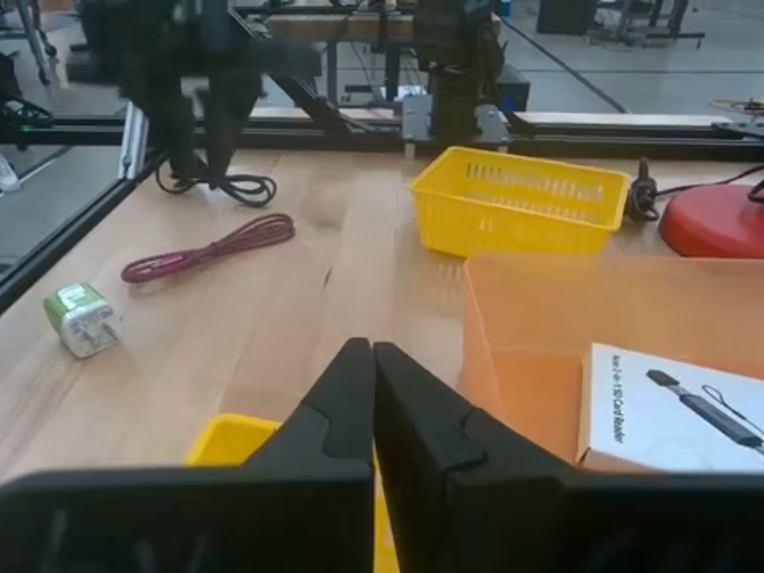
Which direction of camera yaw, right or left, would take the white box at (680, 416) farther from the middle of the image?

left

Suppose the translucent orange plastic bin at (744, 317) moved straight down the image without any sideways drift. Would it end up in the right half of the frame?

yes

